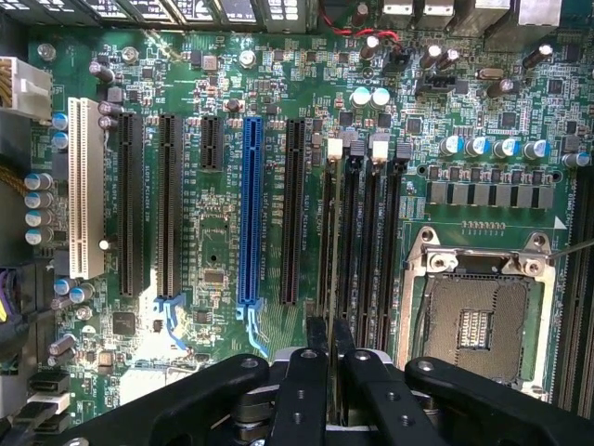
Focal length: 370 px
Prompt: What's the range from the camera to the surface at <530, 68>? No need to be exact.
Response: 173 millimetres from the camera.

Prompt: What distance is the bare processor socket at pixel <475, 321> from the camera at? No need to be exact.
Response: Around 184 millimetres.

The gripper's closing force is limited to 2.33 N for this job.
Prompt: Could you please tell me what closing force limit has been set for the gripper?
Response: 2.33 N

Prompt: Estimate the distance between the camera and the green motherboard at pixel <213, 231>. No need to be exact.
Response: Roughly 185 millimetres from the viewpoint.

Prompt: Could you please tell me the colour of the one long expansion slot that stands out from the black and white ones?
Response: Blue

Prompt: In the actual world, the bare processor socket at pixel <475, 321> is how far from the green motherboard at pixel <213, 231>? No need to be exact.
Response: That's roughly 140 millimetres.

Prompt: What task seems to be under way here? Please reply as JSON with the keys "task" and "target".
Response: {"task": "handling a memory module at the memory slots", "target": "memory slots on the circuit board"}

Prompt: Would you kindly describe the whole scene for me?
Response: A circuit board fills most of the view, with long expansion slots on the left and centre, memory slots beside them, and a metal-framed processor socket on the right. Black gripper fingers reach in from the bottom edge, in front of the memory slots. Connectors and small capacitors are spread around the board.

